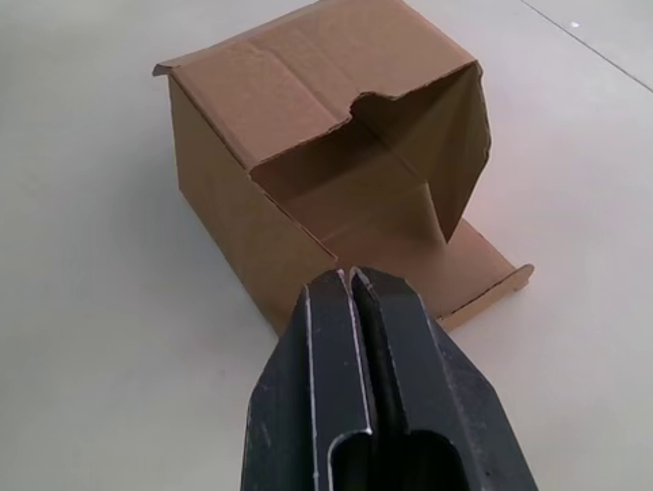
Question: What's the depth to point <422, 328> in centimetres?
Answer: Its depth is about 7.1 cm.

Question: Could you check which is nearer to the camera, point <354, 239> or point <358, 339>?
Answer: Looks like point <358, 339>.

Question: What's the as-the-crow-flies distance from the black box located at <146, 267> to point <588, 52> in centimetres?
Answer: I can't find the black box in this picture.

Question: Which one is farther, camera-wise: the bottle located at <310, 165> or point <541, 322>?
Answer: I don't see a bottle.

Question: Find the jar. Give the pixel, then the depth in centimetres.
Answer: I don't see a jar.

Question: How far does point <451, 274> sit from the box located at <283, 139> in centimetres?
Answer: It comes to 10.1 cm.

